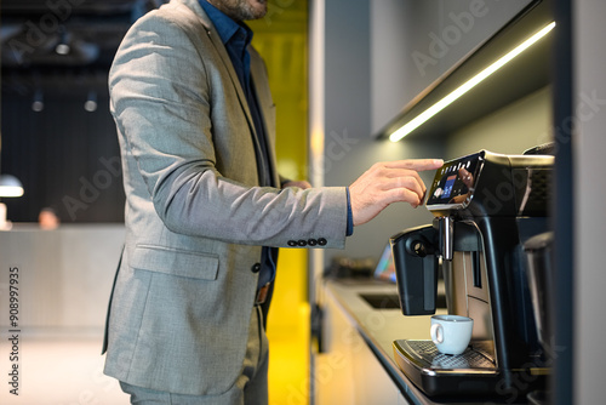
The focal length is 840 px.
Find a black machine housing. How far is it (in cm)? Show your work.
Pixel: (478, 274)
Opposite edges: (466, 393), (490, 153)
Size in pixels = √((490 - 466)² + (393 - 153)²) = 241 px
Physical size ≈ 37.0 cm
Distance from the camera = focal length · physical size / size in pixels = 840 · 37.0 / 241 = 129.0 cm
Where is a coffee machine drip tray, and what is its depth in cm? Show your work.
Pixel: (447, 369)
Opposite edges: (395, 357), (501, 378)
Size in pixels = √((501 - 395)² + (378 - 357)²) = 108 px
Physical size ≈ 16.6 cm
Distance from the camera = focal length · physical size / size in pixels = 840 · 16.6 / 108 = 129.1 cm
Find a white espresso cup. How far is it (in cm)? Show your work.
Pixel: (451, 332)
Opposite edges: (430, 331), (470, 335)
Size in pixels = √((470 - 430)² + (335 - 331)²) = 40 px
Physical size ≈ 6.5 cm
Distance from the camera = focal length · physical size / size in pixels = 840 · 6.5 / 40 = 136.5 cm
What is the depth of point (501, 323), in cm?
128.1
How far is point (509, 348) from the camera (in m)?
1.28
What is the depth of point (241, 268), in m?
1.55
